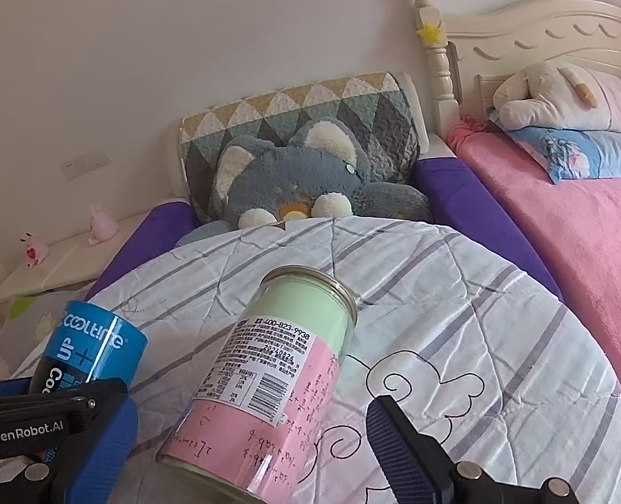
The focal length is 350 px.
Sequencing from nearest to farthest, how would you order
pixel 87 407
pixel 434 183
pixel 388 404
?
1. pixel 388 404
2. pixel 87 407
3. pixel 434 183

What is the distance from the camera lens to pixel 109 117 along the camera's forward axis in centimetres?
106.9

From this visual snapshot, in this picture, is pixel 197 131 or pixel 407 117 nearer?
pixel 407 117

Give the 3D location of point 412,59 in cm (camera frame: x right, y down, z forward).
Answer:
(33.4, -60.2, 95.6)

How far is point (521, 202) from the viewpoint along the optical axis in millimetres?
640

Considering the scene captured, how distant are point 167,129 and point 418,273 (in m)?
1.092

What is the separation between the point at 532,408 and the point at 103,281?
0.793m

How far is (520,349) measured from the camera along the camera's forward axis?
19.8cm

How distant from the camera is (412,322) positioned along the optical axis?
0.238 m

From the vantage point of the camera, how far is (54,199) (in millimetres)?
1241

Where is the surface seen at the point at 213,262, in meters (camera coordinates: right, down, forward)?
(-0.100, 0.010, 0.362)

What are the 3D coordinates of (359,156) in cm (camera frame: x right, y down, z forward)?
(12.5, -23.9, 85.9)

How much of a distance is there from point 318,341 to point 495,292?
15.8 centimetres

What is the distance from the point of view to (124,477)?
16.7 cm

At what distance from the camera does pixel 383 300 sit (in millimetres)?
264

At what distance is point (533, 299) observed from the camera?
23.1cm

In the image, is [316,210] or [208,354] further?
[316,210]

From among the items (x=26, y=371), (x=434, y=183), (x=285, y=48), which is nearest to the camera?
(x=26, y=371)

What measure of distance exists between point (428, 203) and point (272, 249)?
1.553ft

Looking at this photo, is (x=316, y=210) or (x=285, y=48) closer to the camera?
(x=316, y=210)

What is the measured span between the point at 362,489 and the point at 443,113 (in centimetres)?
107.1

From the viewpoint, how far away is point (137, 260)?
745mm

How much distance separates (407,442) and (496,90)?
3.636ft
